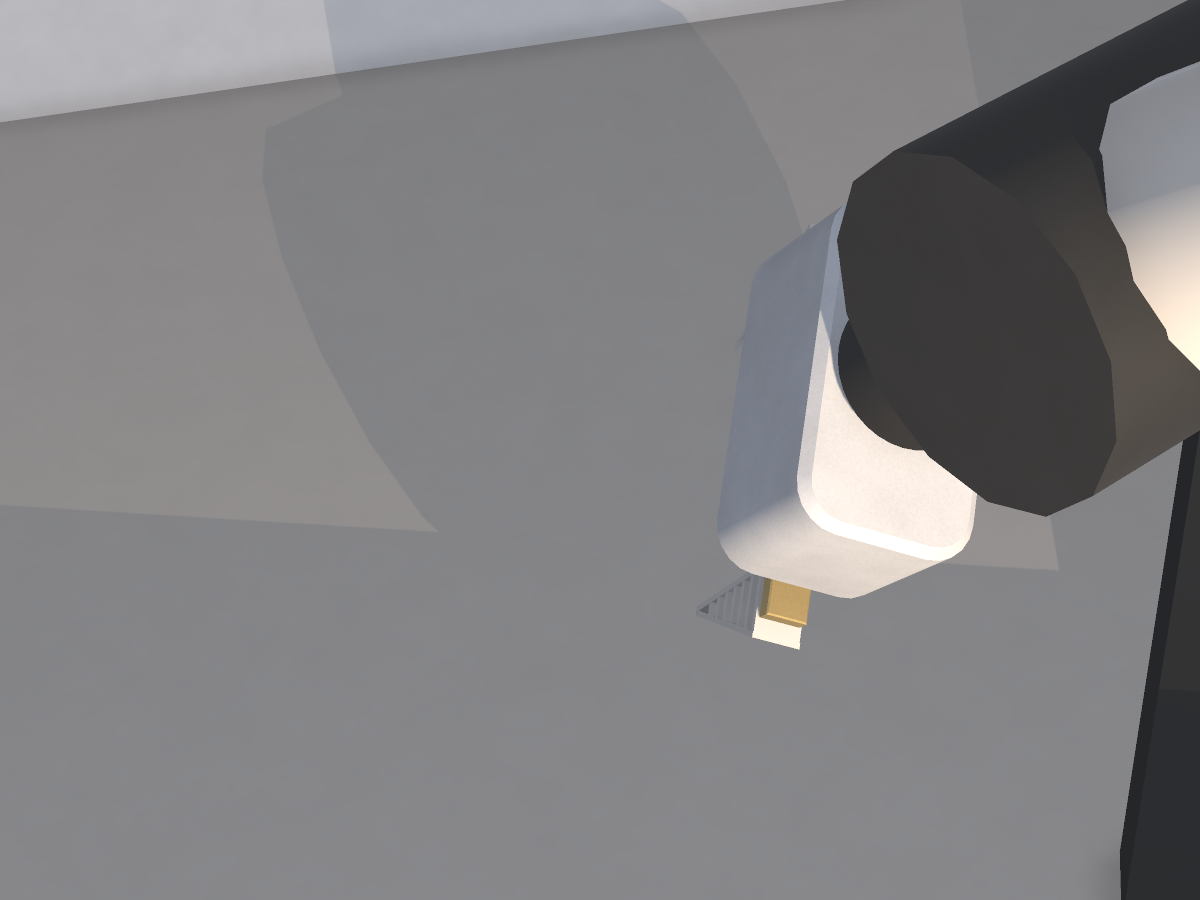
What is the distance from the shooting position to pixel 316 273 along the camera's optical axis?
3046mm

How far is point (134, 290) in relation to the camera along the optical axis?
3.034m

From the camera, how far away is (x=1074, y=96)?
662mm

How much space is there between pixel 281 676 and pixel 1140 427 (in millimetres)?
2004

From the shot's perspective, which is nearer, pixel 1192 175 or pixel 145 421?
pixel 1192 175

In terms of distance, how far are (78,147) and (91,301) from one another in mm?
298

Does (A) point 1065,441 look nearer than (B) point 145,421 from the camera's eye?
Yes

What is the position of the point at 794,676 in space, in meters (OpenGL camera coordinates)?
(0.184, -0.214, -2.570)

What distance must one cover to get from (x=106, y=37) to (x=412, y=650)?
3.325 feet

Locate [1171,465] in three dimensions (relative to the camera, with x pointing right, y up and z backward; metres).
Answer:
(0.583, -0.016, -2.771)

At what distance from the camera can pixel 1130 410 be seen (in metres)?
0.641

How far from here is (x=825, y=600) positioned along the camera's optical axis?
2643mm

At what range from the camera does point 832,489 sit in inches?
30.68

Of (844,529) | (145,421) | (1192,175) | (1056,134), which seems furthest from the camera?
(145,421)

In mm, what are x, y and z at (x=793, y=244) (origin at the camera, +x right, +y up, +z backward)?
(59, 63, -832)

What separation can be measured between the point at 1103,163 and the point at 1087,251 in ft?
0.084

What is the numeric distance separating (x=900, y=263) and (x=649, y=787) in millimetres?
1826

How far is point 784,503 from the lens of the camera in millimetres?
787

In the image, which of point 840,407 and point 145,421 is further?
point 145,421

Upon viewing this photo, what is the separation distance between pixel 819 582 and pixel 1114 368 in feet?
0.691

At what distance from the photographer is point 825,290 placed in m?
0.798

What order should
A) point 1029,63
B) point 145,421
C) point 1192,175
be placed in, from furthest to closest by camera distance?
1. point 1029,63
2. point 145,421
3. point 1192,175

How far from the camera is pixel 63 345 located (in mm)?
2966
